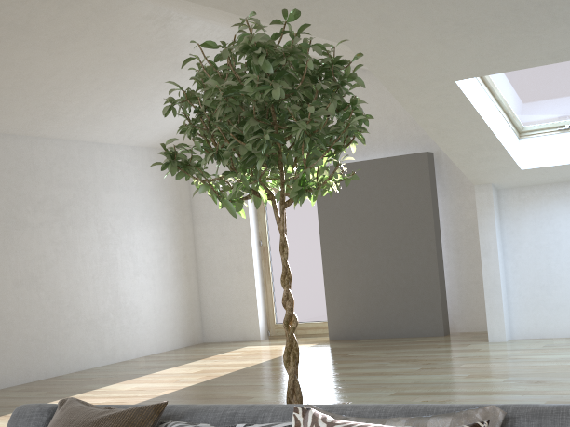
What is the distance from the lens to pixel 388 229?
1016 centimetres

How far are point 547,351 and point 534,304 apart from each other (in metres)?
1.08

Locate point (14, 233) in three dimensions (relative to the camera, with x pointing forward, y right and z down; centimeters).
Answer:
(967, -295, 24)

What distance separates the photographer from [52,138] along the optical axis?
10.3 meters

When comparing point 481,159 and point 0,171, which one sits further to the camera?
point 0,171

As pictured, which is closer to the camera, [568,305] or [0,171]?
[568,305]

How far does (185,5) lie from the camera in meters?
6.97

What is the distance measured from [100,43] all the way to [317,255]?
13.6 ft

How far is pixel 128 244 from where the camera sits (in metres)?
11.1

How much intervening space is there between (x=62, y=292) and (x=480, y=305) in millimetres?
4944

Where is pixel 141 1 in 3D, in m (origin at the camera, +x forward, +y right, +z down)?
(8.25, -1.34, -2.02)

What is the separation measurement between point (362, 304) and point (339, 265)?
0.59m

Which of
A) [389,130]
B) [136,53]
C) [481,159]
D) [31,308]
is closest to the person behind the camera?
[481,159]

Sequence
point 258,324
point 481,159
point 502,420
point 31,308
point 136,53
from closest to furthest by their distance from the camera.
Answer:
point 502,420, point 481,159, point 136,53, point 31,308, point 258,324

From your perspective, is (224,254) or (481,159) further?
(224,254)

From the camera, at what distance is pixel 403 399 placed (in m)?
6.03

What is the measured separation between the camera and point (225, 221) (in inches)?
469

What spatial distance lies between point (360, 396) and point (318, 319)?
4.99 metres

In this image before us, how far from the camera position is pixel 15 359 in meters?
9.49

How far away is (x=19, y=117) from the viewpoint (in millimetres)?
9503

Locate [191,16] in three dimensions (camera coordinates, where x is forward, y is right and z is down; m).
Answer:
(8.62, -0.92, -1.98)

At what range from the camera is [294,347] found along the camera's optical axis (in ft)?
9.96

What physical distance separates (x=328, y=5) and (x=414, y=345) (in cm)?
440
